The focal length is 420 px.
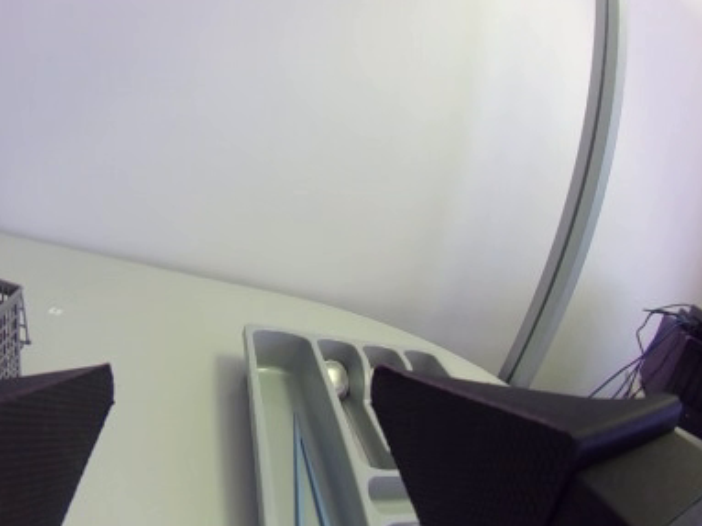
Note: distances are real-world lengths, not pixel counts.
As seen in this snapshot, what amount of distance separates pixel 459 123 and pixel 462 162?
0.259 feet

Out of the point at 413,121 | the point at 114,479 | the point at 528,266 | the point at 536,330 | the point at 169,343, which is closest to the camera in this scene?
the point at 114,479

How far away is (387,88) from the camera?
75.3 cm

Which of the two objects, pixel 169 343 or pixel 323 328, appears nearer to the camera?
pixel 169 343

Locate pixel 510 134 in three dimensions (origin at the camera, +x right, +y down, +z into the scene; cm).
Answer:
(36.0, -27.2, 83.8)

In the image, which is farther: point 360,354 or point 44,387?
point 360,354

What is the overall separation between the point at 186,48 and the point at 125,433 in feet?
2.128

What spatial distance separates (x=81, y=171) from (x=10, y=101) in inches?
9.03

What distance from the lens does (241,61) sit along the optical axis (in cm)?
67.7

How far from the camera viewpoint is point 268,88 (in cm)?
70.5

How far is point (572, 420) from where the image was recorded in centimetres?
5.1

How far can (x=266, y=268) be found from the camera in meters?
0.806

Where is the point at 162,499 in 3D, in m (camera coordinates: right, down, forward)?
(-0.142, 0.194, 0.273)

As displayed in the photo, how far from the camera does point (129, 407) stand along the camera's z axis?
14.18 inches

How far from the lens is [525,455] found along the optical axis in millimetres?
54

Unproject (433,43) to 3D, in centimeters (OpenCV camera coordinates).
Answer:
(18.7, -43.1, 74.5)

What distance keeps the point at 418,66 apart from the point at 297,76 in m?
0.241

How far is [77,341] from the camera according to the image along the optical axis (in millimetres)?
423

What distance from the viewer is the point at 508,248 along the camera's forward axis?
91.7 cm

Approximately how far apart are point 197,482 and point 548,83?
39.05 inches

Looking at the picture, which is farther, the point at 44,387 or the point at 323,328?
the point at 323,328

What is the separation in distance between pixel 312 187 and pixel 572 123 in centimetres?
65.6

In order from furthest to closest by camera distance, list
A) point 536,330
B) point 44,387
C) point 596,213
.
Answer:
point 536,330 → point 596,213 → point 44,387
